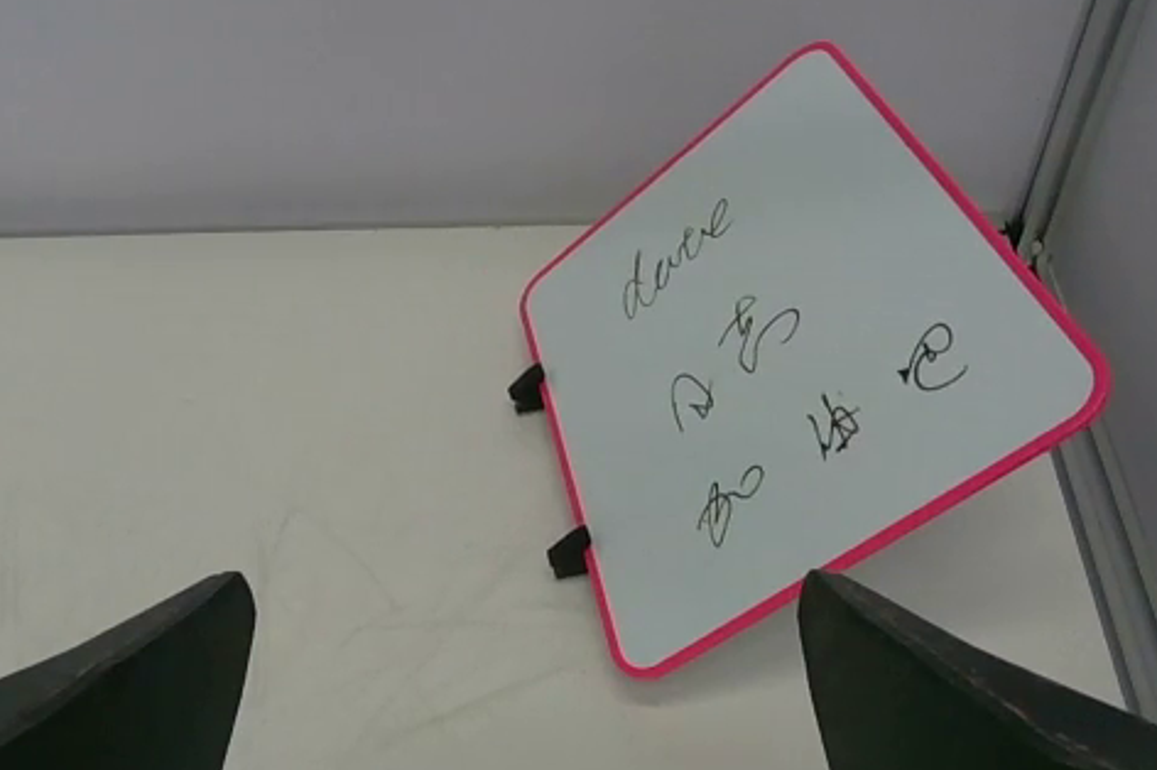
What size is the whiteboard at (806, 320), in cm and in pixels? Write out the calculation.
Real size ≈ 27.5 cm
Endpoints: (565, 467), (982, 214)
Size in pixels = sqrt((982 - 565)^2 + (467 - 214)^2) = 488 px
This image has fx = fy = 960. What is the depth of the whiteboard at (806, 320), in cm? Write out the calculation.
Distance = focal length * real size / size in pixels = 960 * 27.5 / 488 = 54.1 cm
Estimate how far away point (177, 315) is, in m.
0.81
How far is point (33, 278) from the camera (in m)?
0.86
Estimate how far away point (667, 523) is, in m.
0.54
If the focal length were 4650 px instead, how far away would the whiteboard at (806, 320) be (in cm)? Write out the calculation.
Distance = focal length * real size / size in pixels = 4650 * 27.5 / 488 = 262.0 cm
